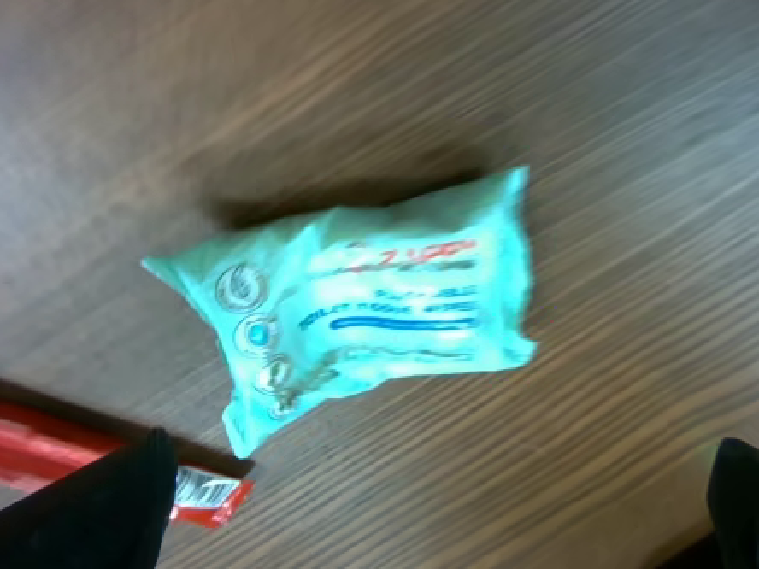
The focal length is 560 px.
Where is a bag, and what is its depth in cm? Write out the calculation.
Pixel: (351, 298)
Endpoints: (220, 350), (529, 261)
Size in pixels = √((529 - 220)² + (350 - 261)²) = 322 px
Actual size ≈ 10.4 cm
Distance from the camera = focal length × actual size / size in pixels = 560 × 10.4 / 322 = 18.1 cm
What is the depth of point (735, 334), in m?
0.275
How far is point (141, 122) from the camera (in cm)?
17.0
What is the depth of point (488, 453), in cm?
26.8
